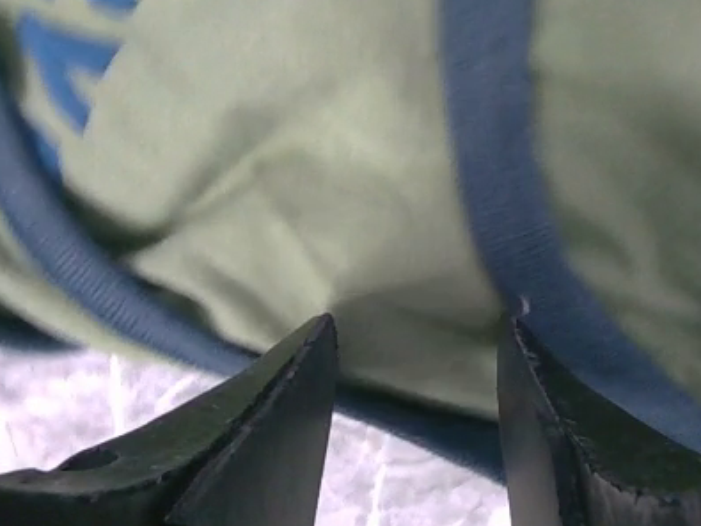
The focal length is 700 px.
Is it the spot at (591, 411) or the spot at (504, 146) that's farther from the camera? The spot at (504, 146)
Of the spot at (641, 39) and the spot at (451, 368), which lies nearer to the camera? The spot at (641, 39)
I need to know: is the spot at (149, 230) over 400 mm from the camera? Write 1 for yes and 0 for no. 0
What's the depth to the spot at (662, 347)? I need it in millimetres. About 146 mm
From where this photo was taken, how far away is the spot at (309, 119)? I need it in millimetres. About 143 mm
